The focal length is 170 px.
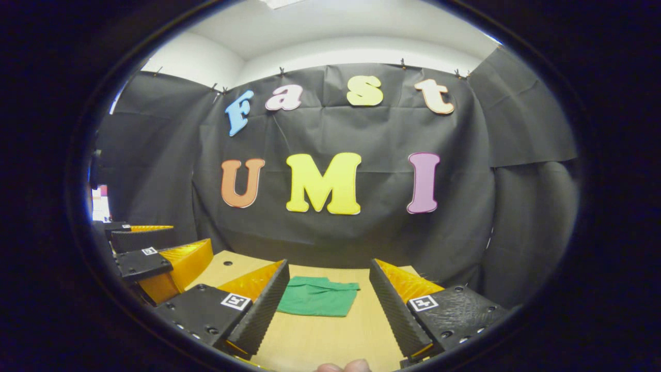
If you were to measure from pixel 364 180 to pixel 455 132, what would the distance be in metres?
0.591

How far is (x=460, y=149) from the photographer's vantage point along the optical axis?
2.071 ft

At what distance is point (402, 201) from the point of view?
69.7 centimetres

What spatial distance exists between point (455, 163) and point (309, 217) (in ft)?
2.607

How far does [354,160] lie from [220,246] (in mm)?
999

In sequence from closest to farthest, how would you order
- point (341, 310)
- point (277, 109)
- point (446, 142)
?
point (341, 310), point (446, 142), point (277, 109)

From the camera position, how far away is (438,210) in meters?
0.671

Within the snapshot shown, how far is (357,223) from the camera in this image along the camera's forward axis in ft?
2.387

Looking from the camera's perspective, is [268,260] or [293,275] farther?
[268,260]

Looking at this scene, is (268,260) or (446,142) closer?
(446,142)

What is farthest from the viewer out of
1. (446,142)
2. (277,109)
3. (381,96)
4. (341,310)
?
(277,109)

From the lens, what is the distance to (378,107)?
2.407 ft

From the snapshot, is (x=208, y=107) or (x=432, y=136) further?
(x=208, y=107)

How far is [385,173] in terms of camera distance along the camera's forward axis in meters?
0.713

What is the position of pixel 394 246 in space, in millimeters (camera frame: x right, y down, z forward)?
(311, 311, 726)

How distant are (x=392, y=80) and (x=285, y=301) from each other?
1347mm

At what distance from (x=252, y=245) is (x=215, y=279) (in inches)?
13.02

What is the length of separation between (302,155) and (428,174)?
2.020ft

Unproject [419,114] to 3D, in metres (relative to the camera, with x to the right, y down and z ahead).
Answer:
(0.459, -0.451, 0.686)

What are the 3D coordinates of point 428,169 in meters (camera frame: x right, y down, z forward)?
(0.457, -0.115, 0.670)

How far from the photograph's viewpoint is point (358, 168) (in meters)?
0.733

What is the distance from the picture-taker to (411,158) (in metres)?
0.687

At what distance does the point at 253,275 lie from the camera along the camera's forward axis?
0.103 metres
